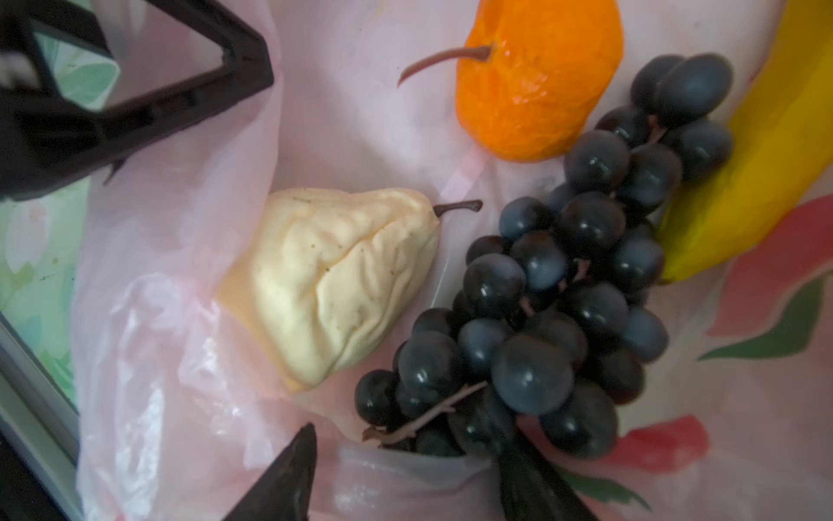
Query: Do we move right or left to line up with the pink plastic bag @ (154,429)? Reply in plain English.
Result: From what I can see, left.
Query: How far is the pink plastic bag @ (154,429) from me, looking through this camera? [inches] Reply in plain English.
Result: That's 3.3 in.
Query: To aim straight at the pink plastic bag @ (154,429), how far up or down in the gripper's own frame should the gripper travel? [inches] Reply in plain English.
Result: Should be 0.5 in up.
